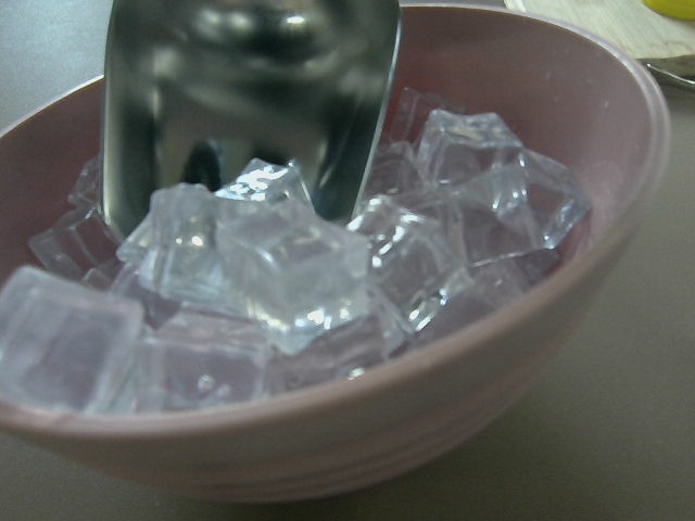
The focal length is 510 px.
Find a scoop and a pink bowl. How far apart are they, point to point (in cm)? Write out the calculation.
Scoop: at (220, 84), depth ≈ 18.1 cm
Pink bowl: at (199, 461), depth ≈ 9.8 cm
Difference across the image ≈ 10.4 cm
Depth difference = 18.1 - 9.8 = 8.3 cm
Total distance = √(difference across the image² + depth difference²) = √(10.4² + 8.3²) = 13.3 cm
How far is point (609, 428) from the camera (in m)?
0.199
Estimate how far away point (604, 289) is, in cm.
23.8
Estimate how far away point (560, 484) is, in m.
0.186
